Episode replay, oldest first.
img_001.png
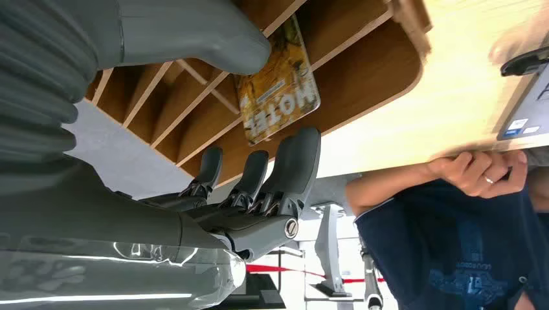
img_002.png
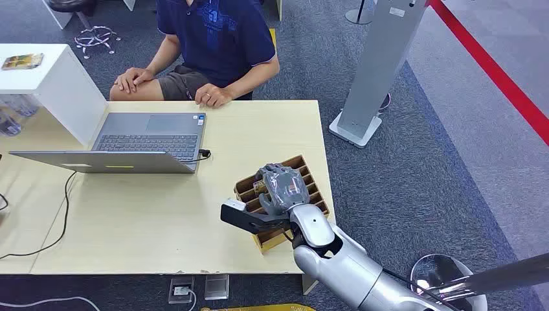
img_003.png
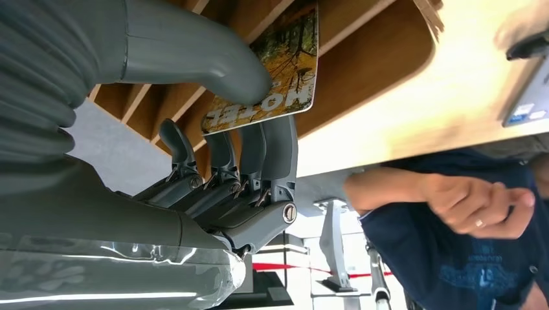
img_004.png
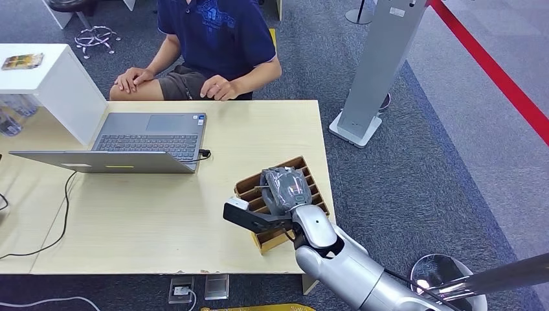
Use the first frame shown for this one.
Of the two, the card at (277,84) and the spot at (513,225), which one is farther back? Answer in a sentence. When the card at (277,84) and the spot at (513,225) are compared by camera distance, the farther is the spot at (513,225).
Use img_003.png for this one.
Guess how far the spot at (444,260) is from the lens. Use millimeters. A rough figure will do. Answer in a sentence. The range from the camera to the spot at (444,260) is 546 mm.
